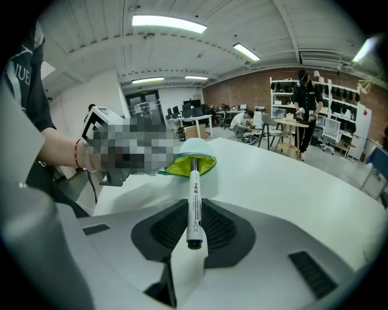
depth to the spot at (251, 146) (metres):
0.37
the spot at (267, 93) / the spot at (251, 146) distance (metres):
4.39
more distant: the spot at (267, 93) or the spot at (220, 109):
spot at (220, 109)
